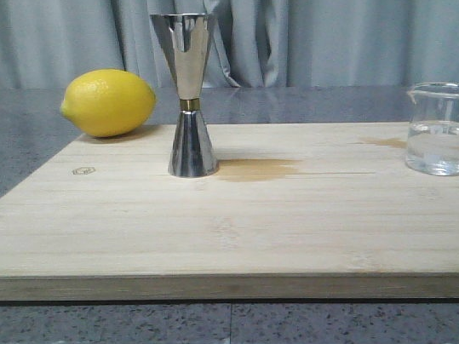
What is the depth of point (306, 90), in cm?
79.1
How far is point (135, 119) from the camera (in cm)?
39.6
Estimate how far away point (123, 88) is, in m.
0.390
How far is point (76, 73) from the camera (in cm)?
75.0
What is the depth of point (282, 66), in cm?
73.7
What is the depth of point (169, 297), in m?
0.207
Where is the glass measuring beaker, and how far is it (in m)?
(439, 138), 0.300 m
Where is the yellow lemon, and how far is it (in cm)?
(102, 103), 37.7 cm
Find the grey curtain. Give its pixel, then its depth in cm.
(255, 39), 73.9 cm
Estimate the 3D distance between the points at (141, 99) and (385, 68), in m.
0.512
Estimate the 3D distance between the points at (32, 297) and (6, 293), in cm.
1.3
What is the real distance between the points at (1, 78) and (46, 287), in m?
0.692
